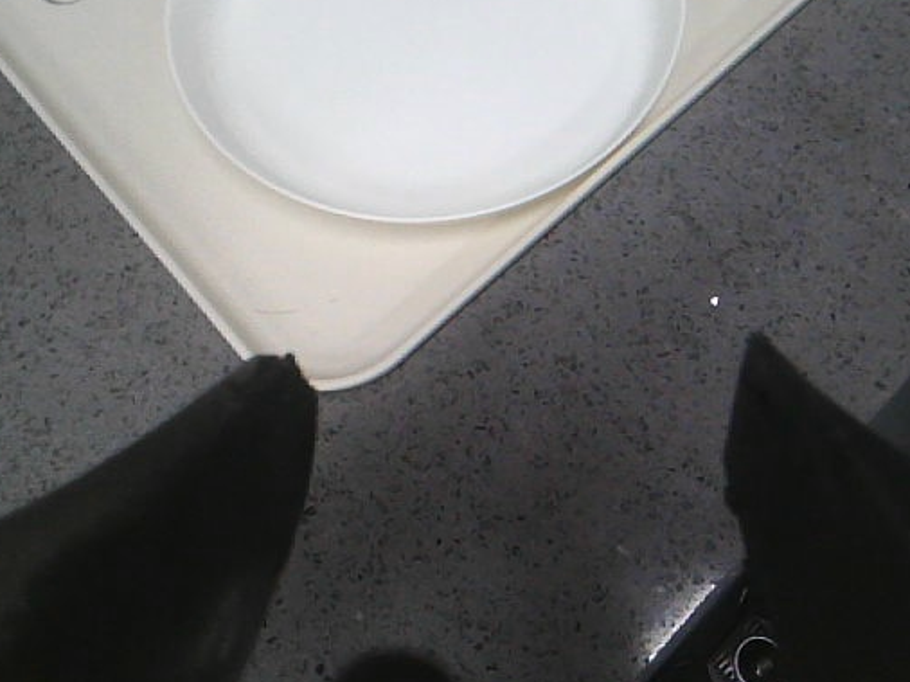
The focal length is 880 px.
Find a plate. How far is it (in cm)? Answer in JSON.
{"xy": [425, 22], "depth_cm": 33.4}
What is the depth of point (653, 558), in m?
0.254
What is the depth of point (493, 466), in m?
0.266
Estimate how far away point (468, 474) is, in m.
0.265
